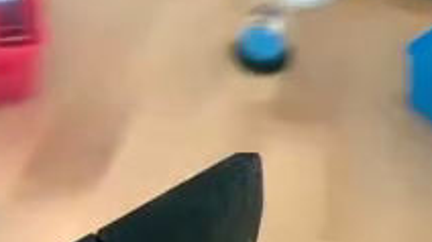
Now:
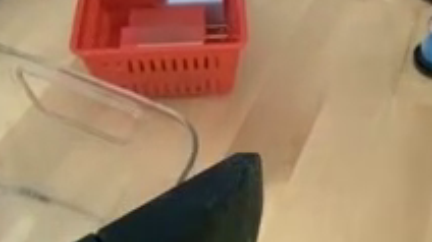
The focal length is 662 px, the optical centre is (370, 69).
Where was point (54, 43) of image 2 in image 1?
out of view
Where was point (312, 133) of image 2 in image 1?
[124, 138]
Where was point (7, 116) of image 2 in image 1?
out of view
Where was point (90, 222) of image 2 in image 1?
out of view
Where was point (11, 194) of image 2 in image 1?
out of view
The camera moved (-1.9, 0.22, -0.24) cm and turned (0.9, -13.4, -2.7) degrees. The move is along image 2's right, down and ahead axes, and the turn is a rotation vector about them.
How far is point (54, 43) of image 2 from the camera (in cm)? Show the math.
Same point in image 1: out of view, so can't triangulate
Depth ≈ 50.4 cm
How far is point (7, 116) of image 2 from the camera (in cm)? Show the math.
Same point in image 1: out of view, so can't triangulate
Depth ≈ 44.3 cm
